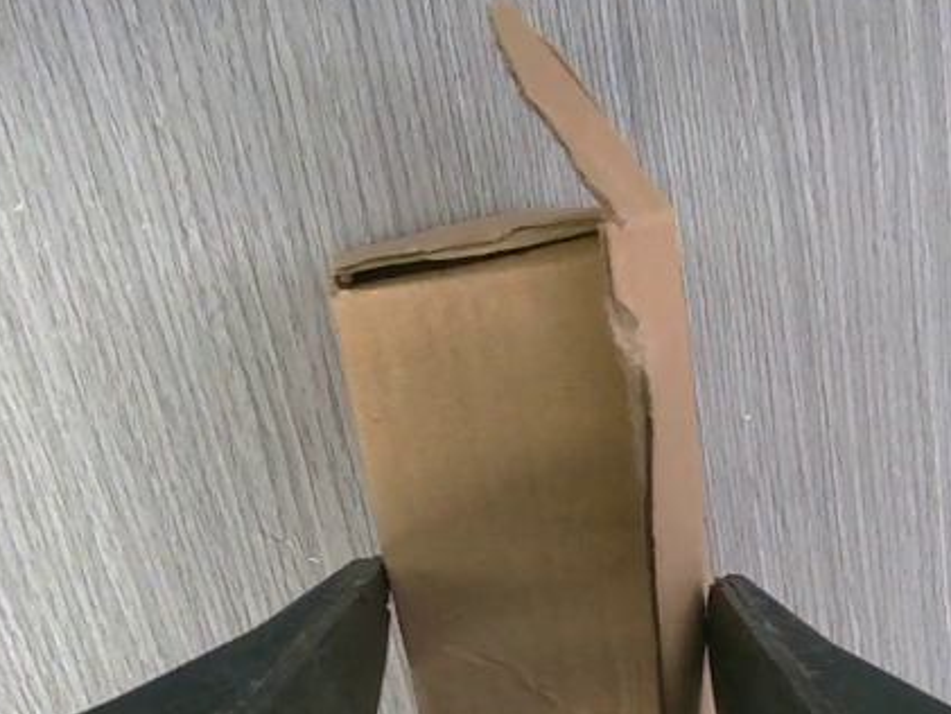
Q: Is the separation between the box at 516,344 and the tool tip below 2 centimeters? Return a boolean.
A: False
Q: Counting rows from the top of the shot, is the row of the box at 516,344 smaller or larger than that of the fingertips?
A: Smaller
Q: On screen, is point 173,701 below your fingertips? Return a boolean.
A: True
